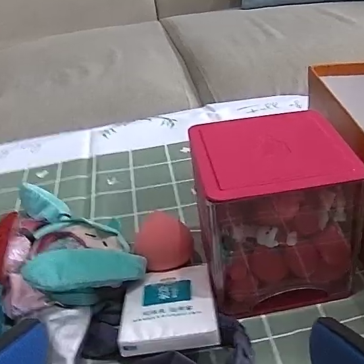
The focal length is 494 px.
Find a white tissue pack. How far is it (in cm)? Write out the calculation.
Pixel: (169, 312)
Endpoints: (121, 317), (214, 304)
Apparent size = sqrt((214 - 121)^2 + (317 - 304)^2) = 94 px
Real size: about 7.1 cm
Depth = focal length * real size / apparent size = 494 * 7.1 / 94 = 37.3 cm
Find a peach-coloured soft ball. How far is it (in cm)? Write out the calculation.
Pixel: (166, 237)
Endpoints: (134, 250), (190, 232)
Apparent size = sqrt((190 - 134)^2 + (250 - 232)^2) = 59 px
Real size: about 5.1 cm
Depth = focal length * real size / apparent size = 494 * 5.1 / 59 = 42.7 cm
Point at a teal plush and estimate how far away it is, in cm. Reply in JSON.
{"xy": [80, 266], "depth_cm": 38.5}
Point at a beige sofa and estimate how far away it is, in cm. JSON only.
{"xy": [57, 79], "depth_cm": 87.6}
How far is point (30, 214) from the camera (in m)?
0.531
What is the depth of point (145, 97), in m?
0.782
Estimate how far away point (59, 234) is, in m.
0.458
